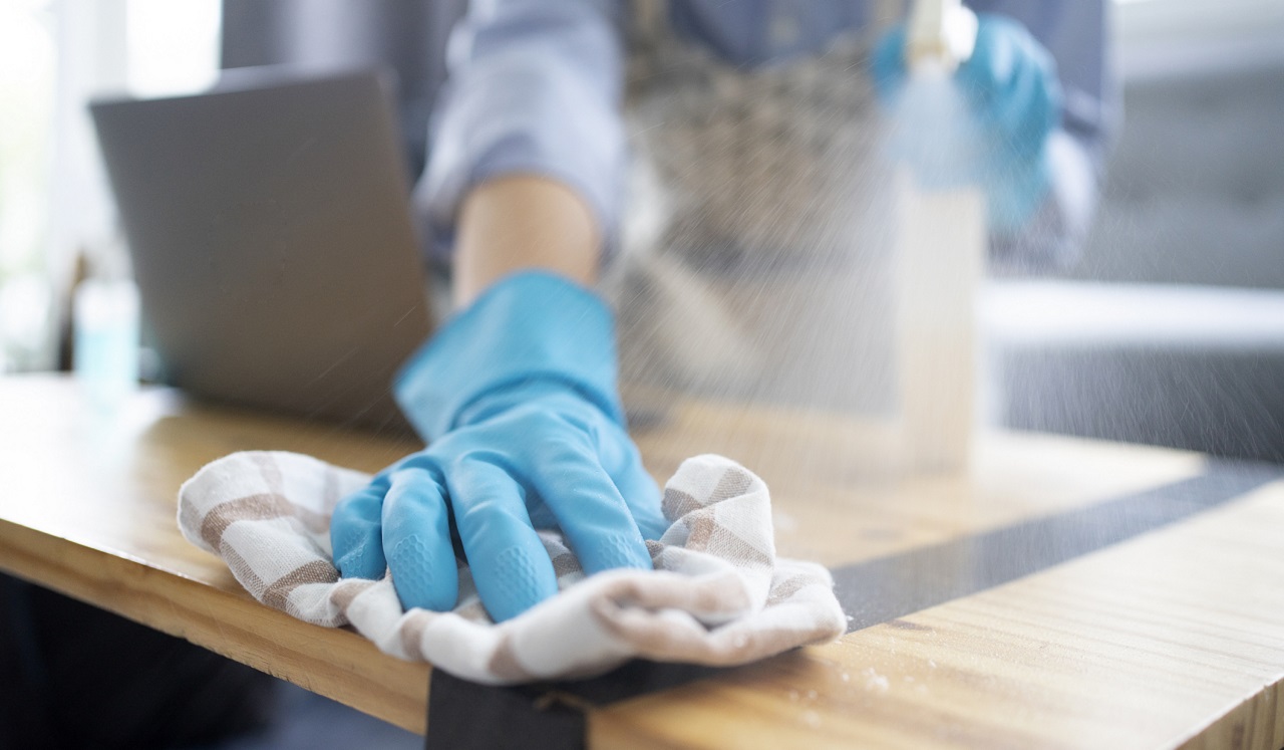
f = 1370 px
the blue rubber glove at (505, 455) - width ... 12 cm
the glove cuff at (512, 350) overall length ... 12 cm
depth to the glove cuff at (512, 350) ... 70 cm
